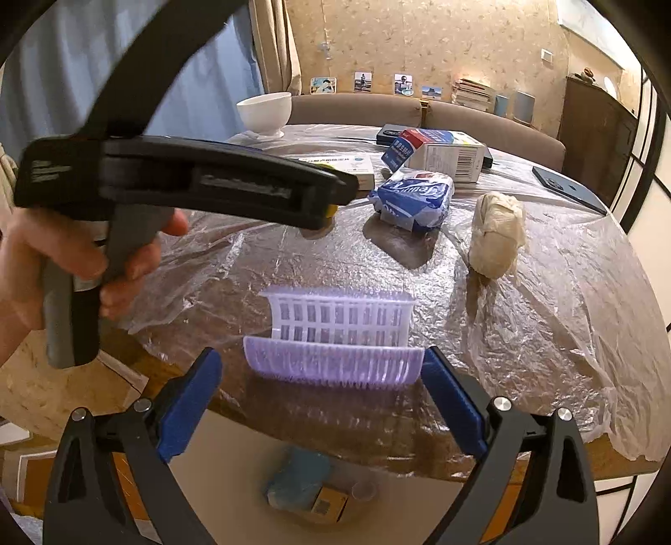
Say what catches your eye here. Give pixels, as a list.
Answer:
- blue pack [297, 478]
- pale container [235, 469]

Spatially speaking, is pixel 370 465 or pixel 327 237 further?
pixel 327 237

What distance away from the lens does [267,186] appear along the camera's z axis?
81 millimetres

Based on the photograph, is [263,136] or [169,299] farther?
[263,136]

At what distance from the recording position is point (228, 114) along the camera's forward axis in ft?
3.48

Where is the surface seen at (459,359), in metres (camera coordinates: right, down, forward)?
(0.070, 0.040, 0.116)

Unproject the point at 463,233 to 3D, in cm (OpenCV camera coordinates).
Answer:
(10.8, -3.8, 17.8)

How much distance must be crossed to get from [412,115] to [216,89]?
106.2 centimetres

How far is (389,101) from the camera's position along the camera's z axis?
3.854 feet

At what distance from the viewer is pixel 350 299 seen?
0.11 m

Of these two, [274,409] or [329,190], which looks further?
[274,409]

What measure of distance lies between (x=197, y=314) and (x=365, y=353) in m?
0.11

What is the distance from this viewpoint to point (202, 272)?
175 millimetres

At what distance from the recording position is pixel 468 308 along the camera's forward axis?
136 mm

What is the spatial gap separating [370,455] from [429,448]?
27mm

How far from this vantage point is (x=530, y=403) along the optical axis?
9.1 centimetres

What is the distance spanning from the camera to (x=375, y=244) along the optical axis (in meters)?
0.18

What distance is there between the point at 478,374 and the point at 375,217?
138 mm
